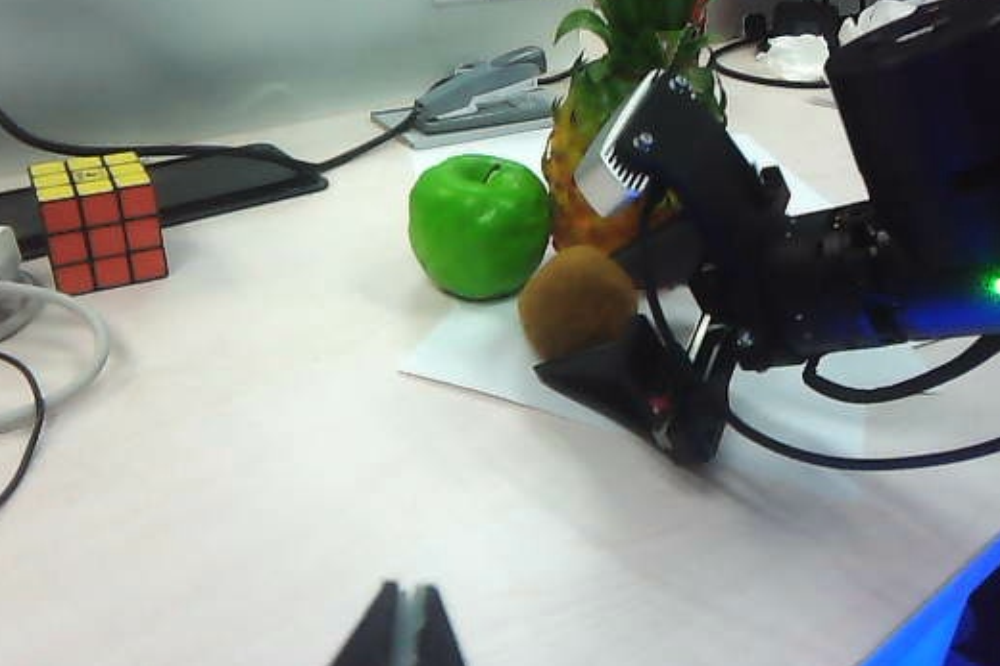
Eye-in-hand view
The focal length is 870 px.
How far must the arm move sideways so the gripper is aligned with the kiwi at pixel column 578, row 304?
Roughly 4.6 centimetres to the right.

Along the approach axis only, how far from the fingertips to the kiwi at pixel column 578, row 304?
Around 27.6 centimetres forward.

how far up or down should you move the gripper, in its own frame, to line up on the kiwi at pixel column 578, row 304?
Move 13.8 centimetres down.

